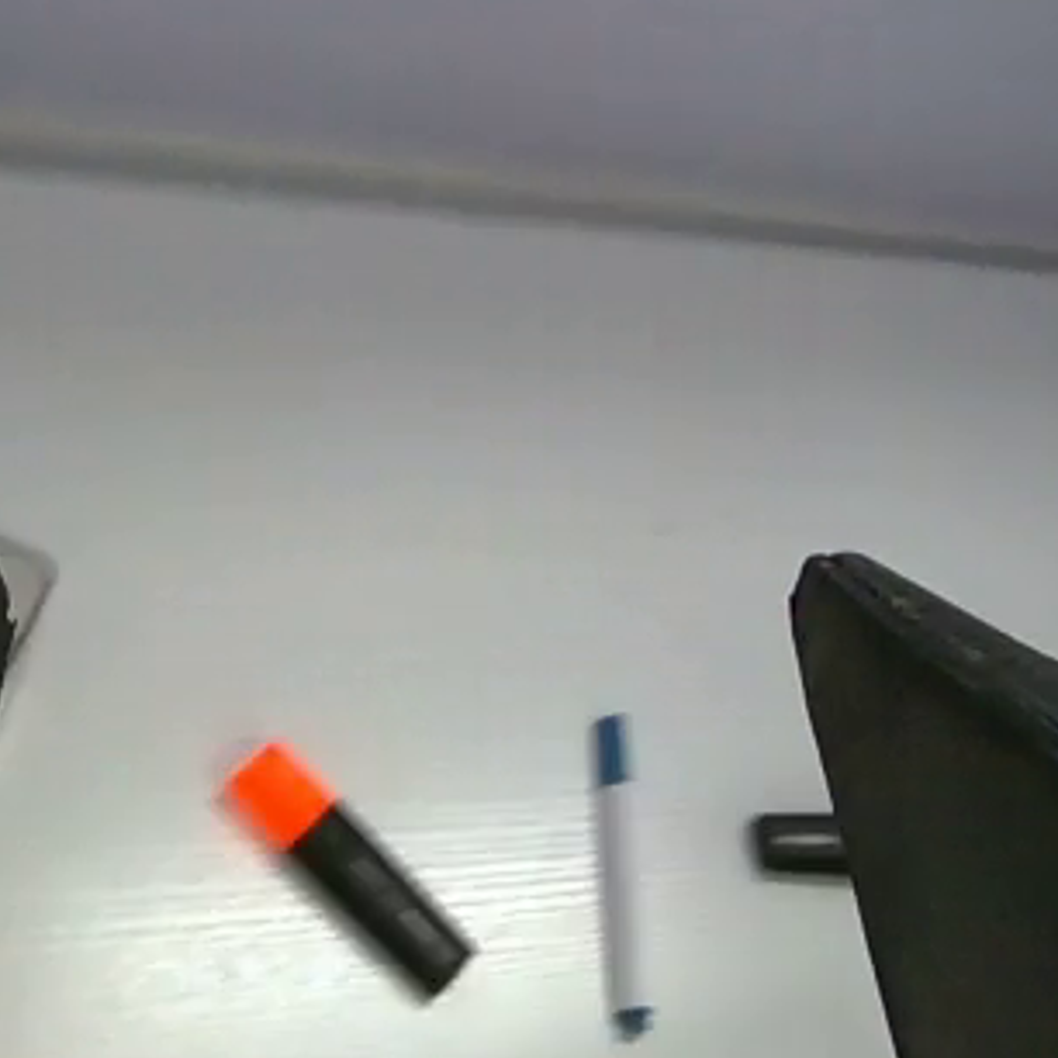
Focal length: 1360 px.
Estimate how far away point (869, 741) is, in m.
0.125
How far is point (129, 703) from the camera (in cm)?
50.4
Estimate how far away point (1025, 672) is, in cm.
10.3
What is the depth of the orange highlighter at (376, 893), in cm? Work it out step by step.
Actual size: about 10.5 cm
Edges: (246, 763), (456, 973)
Apparent size = sqrt((456 - 246)^2 + (973 - 763)^2) = 297 px
Depth = focal length * actual size / apparent size = 1360 * 10.5 / 297 = 48.1 cm
